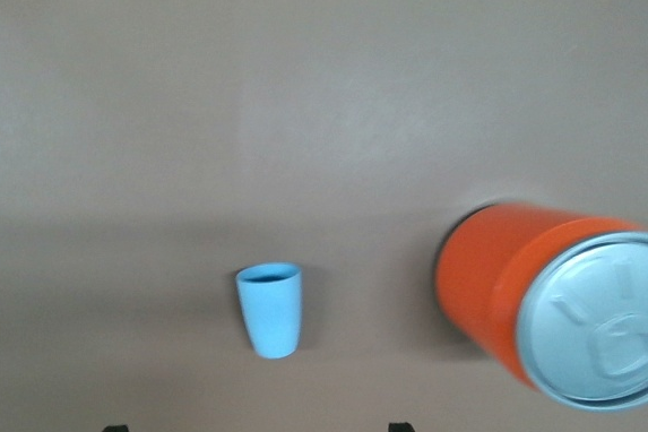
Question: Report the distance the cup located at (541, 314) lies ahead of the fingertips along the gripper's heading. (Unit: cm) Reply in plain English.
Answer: The approach depth from the fingertips to the cup located at (541, 314) is about 21.0 cm.

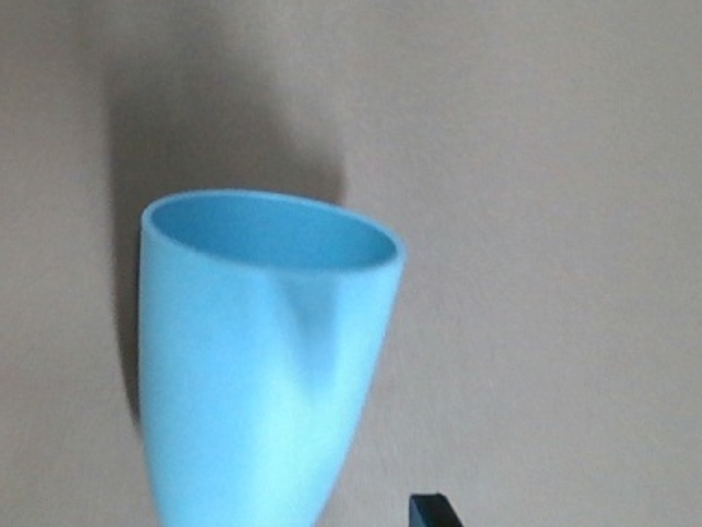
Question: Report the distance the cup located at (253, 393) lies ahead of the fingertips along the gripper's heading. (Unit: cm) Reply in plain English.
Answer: The approach depth from the fingertips to the cup located at (253, 393) is about 2.8 cm.

